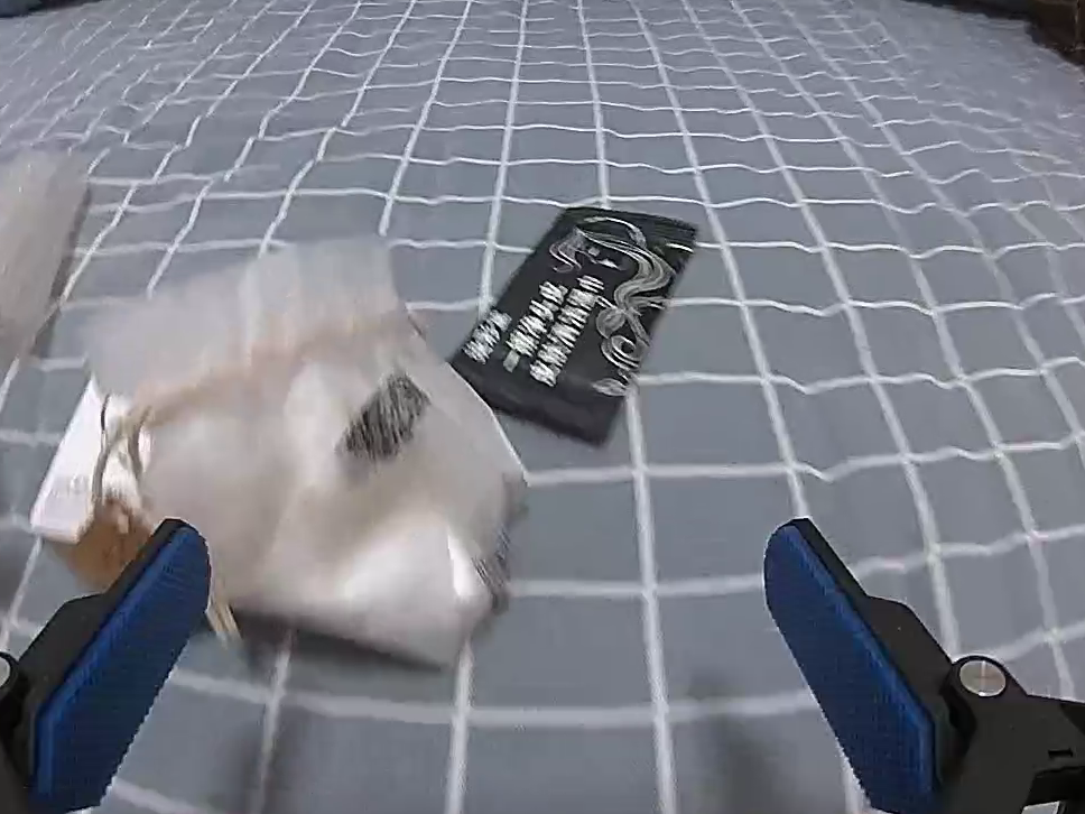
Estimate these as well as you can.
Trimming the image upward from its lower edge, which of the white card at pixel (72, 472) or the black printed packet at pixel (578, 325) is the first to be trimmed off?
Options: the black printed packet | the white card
the white card
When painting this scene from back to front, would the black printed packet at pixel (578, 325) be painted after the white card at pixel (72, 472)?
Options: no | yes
no
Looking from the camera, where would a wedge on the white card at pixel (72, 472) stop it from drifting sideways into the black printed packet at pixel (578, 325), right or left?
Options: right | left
right
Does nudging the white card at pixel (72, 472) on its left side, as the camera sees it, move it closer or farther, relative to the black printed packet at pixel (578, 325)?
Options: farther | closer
closer
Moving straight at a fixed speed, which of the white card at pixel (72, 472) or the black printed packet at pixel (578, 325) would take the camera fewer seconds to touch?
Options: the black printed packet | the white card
the white card
